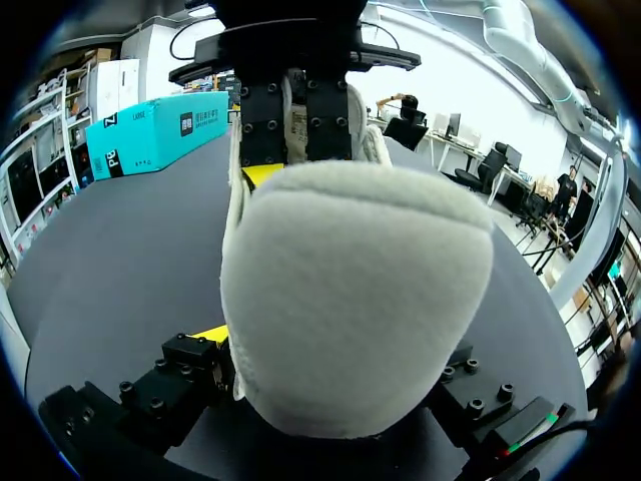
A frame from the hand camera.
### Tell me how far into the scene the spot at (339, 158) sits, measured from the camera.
~10.7 cm.

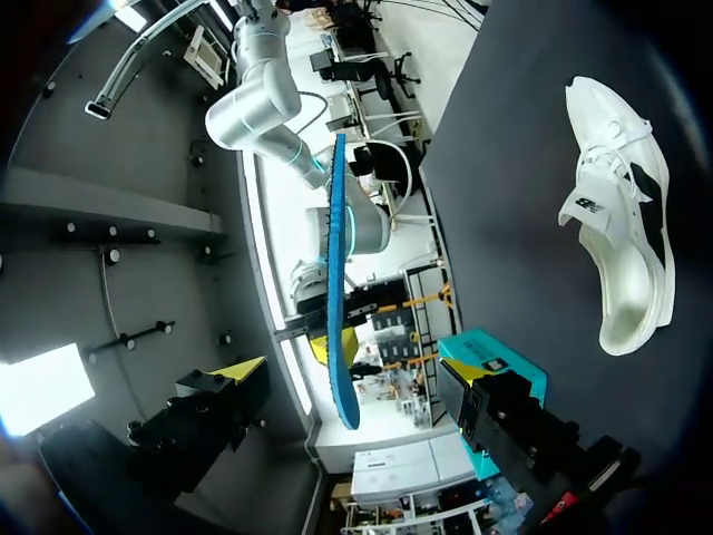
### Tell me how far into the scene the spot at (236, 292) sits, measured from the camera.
~306.0 cm.

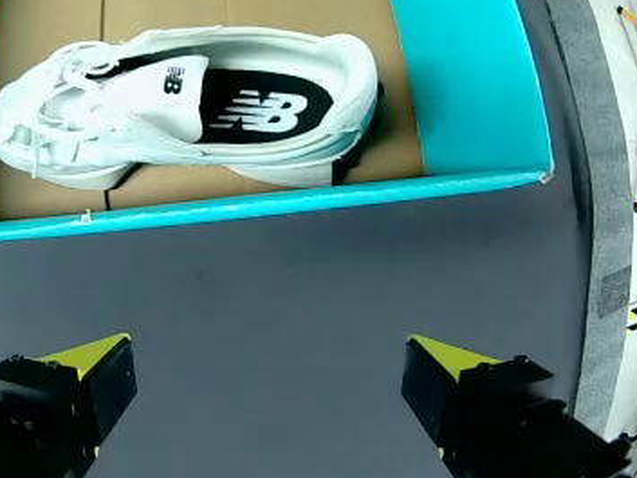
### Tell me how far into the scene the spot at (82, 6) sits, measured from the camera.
~24.4 cm.

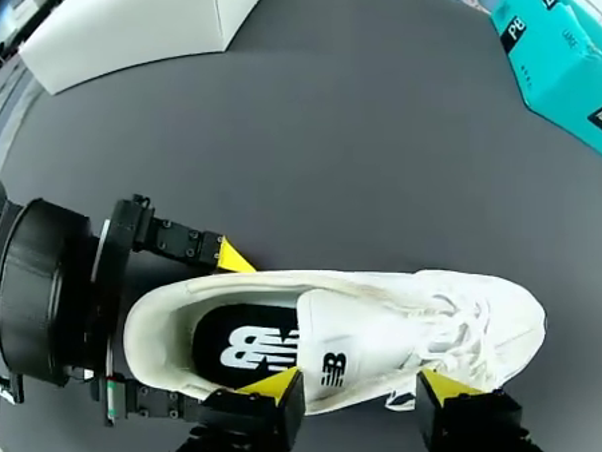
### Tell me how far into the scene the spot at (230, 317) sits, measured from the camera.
~17.3 cm.

